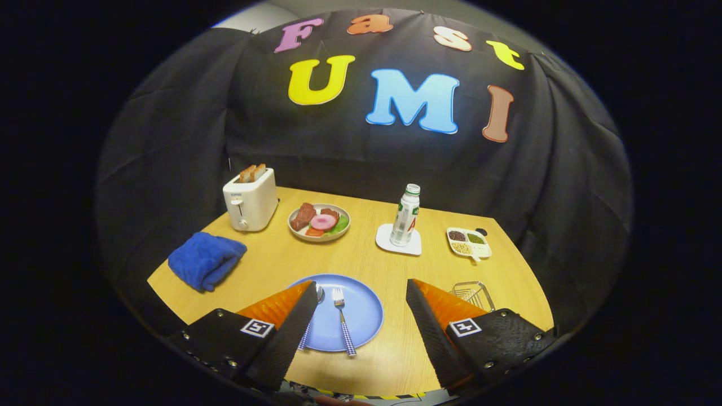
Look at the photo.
[INFO] depth at pixel <311, 123>: 673 mm
[INFO] pixel <375, 337> depth value: 259 mm
[INFO] dist pixel <477, 177> to pixel <265, 189>: 796 mm
[INFO] distance camera to pixel <265, 189>: 516 mm
[INFO] pixel <448, 166> ↔ pixel <300, 110> distance: 674 mm
[INFO] depth of pixel <300, 110>: 649 mm
